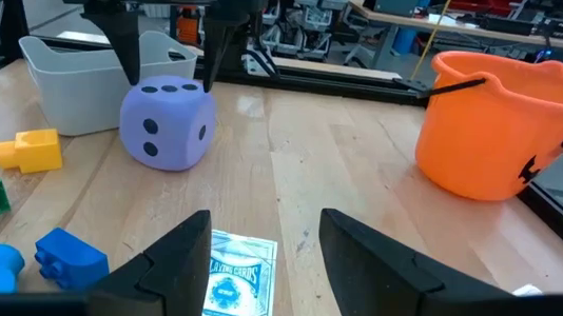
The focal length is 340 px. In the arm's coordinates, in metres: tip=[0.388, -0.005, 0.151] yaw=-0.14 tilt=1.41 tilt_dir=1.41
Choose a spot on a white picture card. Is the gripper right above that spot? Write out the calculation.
White picture card: pixel (237, 290)
Spot straight below the gripper: below the image
Offset right in the image ~ 0.008 m
Offset up in the image ~ 0.075 m
Image right, in the arm's axes = (cos(yaw), sin(yaw)) = (cos(-0.14), sin(-0.14)) = (0.990, -0.140)
Image up, in the arm's axes = (-sin(yaw), cos(yaw)) = (0.140, 0.990)
Move = offset right * image right + offset up * image up = 0.008 * (0.990, -0.140) + 0.075 * (0.140, 0.990) = (0.018, 0.073) m
Target = tip + move = (0.388, -0.005) + (0.018, 0.073) = (0.406, 0.068) m
Distance to move = sqrt(0.018**2 + 0.073**2) = 0.075 m
Lined up (within 0.02 m)? 0.075 >= 0.02, so no
